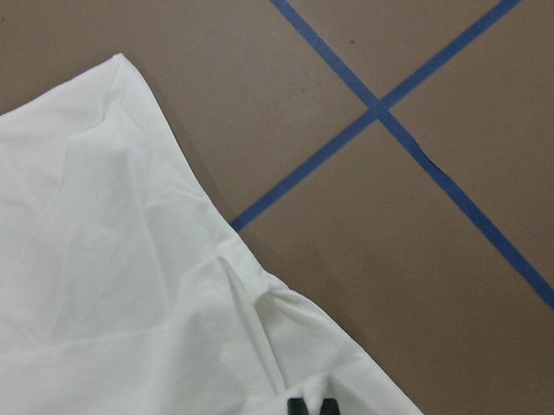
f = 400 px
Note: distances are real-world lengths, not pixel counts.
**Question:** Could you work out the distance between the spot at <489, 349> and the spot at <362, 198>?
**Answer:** About 131 mm

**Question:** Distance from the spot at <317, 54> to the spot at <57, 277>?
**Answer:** About 285 mm

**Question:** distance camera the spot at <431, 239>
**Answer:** About 283 mm

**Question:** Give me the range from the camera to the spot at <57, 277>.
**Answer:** About 336 mm

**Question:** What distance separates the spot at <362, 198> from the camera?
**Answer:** About 298 mm

